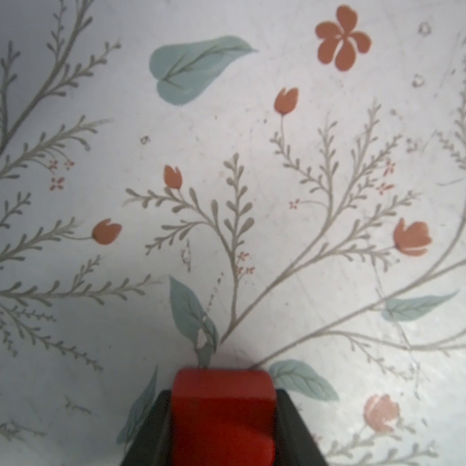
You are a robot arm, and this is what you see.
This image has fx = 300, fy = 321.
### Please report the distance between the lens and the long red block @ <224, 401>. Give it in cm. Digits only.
8.2

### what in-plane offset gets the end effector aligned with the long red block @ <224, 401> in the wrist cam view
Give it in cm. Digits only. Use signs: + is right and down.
[0.1, -1.3]

